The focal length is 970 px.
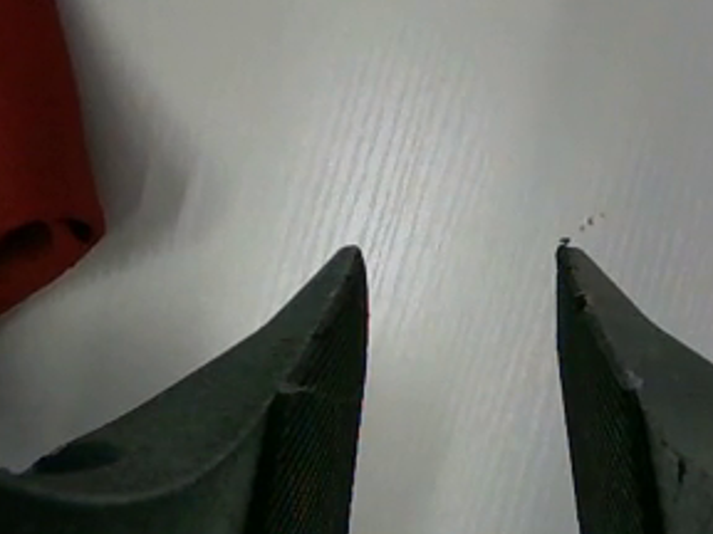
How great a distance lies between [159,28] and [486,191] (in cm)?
12.1

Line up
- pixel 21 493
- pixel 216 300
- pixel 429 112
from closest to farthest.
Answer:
pixel 21 493, pixel 429 112, pixel 216 300

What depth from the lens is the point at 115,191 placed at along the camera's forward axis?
330 millimetres

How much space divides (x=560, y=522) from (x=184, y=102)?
17.2cm

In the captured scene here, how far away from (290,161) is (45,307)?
107 mm

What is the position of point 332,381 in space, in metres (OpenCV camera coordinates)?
(-0.002, 0.013, 0.119)

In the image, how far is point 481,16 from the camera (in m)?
0.270

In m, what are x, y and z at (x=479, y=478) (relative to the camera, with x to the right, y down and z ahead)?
(0.036, 0.061, 0.291)

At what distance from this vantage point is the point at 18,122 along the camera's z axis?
33.6 cm

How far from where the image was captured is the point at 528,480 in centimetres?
28.4

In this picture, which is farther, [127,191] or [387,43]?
[127,191]

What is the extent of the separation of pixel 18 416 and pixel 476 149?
19.1cm

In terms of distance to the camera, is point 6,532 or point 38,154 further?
point 38,154

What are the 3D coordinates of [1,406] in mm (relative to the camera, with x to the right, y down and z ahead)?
(-122, 47, 361)

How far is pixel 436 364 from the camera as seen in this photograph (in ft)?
0.954

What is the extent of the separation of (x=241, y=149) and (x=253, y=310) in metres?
0.051

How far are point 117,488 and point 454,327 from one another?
0.219m

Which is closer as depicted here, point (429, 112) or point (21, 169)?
point (429, 112)

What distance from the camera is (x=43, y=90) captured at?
0.333m

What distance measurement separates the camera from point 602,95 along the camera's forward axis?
10.21 inches

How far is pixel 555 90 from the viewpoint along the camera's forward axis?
10.41 inches

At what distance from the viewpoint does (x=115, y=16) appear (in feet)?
1.051

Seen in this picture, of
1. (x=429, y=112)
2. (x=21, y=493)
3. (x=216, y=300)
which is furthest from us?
(x=216, y=300)
